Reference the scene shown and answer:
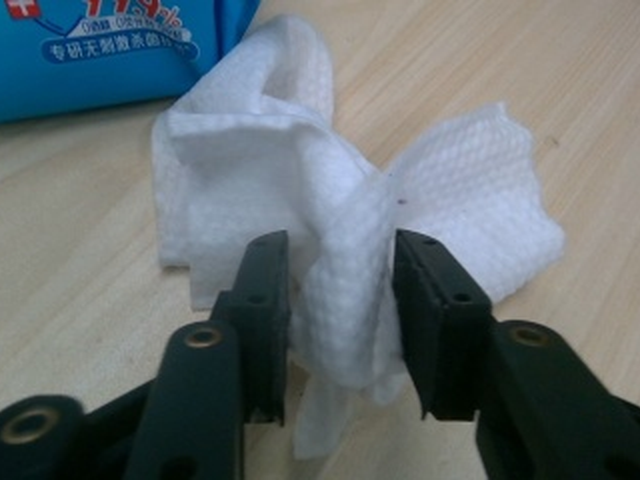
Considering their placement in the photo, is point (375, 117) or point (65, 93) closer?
point (65, 93)

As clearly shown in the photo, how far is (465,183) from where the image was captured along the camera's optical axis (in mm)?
114

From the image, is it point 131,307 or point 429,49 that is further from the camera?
point 429,49

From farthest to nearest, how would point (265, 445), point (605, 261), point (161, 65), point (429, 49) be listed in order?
point (429, 49), point (605, 261), point (161, 65), point (265, 445)

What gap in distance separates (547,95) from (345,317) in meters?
0.149

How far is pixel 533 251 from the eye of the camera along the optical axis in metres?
0.113

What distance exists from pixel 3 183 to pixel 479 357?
127mm

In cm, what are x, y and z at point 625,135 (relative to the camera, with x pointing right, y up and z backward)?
(12.2, 4.2, -17.8)

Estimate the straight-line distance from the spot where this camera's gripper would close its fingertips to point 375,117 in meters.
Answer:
0.066

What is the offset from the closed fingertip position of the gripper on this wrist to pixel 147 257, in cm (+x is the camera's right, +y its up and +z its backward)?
(-5.2, 0.3, -0.3)

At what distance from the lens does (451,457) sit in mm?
114

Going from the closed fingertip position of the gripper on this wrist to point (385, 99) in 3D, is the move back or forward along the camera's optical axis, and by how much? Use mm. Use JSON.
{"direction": "forward", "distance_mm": 44}

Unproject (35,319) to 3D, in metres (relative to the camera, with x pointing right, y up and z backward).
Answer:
(-0.071, -0.020, -0.104)

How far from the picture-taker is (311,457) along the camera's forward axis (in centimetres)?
9.9

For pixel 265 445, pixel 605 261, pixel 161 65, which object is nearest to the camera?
pixel 265 445

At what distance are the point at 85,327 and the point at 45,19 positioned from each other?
7.7 centimetres

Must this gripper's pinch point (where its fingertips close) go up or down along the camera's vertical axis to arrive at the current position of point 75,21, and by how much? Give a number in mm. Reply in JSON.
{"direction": "up", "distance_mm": 62}

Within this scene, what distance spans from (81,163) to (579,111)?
0.184 meters

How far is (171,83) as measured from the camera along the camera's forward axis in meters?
0.126

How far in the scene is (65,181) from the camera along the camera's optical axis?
0.120m

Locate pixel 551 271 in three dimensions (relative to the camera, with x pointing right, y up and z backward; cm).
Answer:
(7.5, -1.0, -14.4)

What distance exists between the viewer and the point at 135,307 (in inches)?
4.37

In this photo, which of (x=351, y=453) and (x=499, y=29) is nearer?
(x=351, y=453)

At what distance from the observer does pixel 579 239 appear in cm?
15.2

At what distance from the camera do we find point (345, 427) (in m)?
0.108

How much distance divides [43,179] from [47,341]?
0.152 ft
